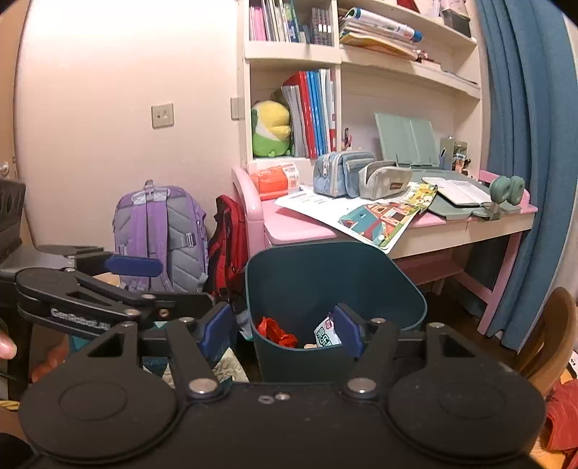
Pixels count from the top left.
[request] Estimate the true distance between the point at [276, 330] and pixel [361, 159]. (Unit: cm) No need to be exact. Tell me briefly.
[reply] About 44 centimetres, straight-line.
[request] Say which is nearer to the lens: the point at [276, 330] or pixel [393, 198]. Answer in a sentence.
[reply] That would be the point at [276, 330].
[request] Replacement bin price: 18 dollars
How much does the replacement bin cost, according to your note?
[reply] The replacement bin costs 18 dollars.
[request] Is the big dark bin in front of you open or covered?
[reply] The bin is open at the top, with no lid on it.
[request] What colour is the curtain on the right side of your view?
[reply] Greyish blue.
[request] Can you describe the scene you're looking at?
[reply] I'm looking at a room with a desk cluttered with papers and pouches, below shelves of books and folders. Two backpacks rest by the wall on the left, and a curtain hangs on the right. A large dark bin with a few items inside is in front of me, behind the black gripper parts.
